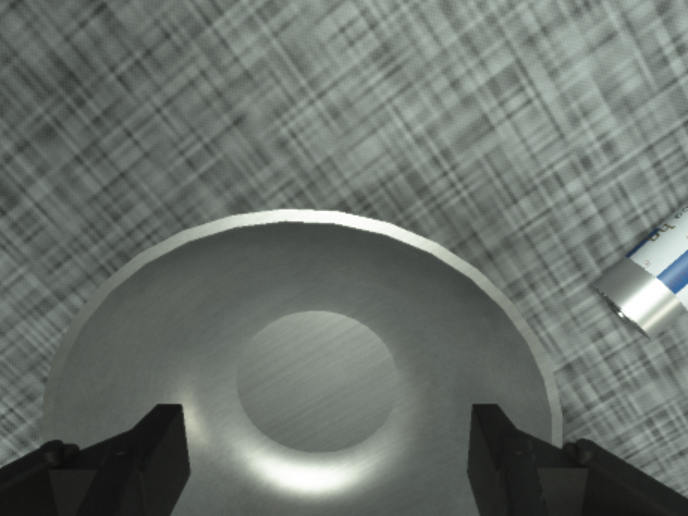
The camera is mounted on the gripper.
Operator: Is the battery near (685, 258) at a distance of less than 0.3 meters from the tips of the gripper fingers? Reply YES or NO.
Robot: YES
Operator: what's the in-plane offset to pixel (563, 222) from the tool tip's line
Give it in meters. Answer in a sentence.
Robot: Aligning the claw with pixel (563, 222) in the gripper's own frame takes 0.080 meters to the right and 0.046 meters up.
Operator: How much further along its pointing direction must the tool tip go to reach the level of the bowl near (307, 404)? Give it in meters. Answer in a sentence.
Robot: The gripper's remaining advance to be level with the bowl near (307, 404) is 0.056 meters.
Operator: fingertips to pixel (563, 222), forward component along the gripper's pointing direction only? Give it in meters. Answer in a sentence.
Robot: Depth-wise, along the approach, pixel (563, 222) lies in front of the fingers by 0.060 meters.
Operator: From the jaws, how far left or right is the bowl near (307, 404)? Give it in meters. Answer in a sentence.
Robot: The side offset from the fingertips to the bowl near (307, 404) works out to 0.012 meters to the left.
